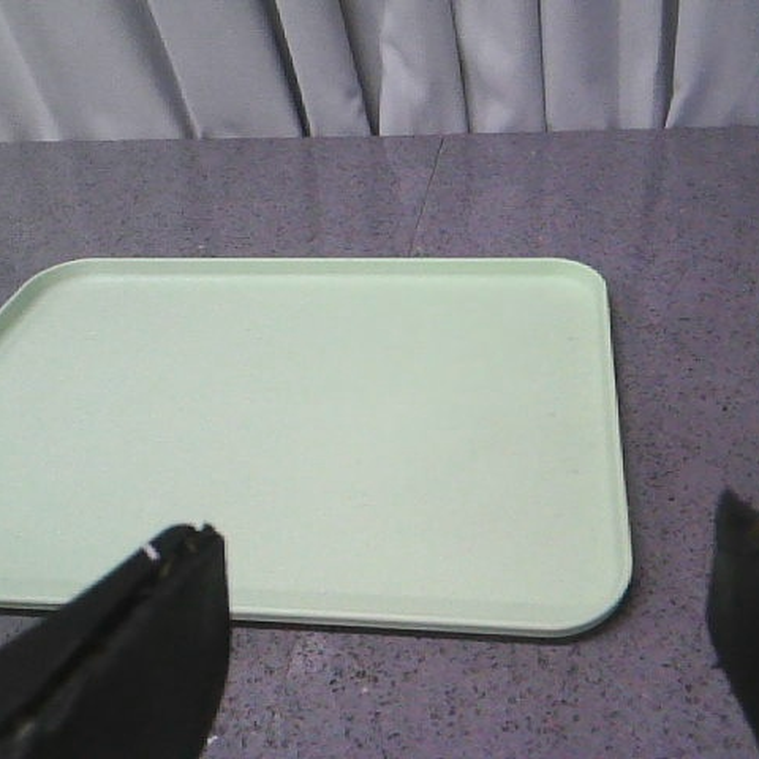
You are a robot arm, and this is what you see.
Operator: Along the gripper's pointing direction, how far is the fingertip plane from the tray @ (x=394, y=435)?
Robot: Around 0.256 metres
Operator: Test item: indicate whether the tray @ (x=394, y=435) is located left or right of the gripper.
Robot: Left
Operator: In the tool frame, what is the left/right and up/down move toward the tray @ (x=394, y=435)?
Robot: Left by 0.031 metres; down by 0.102 metres
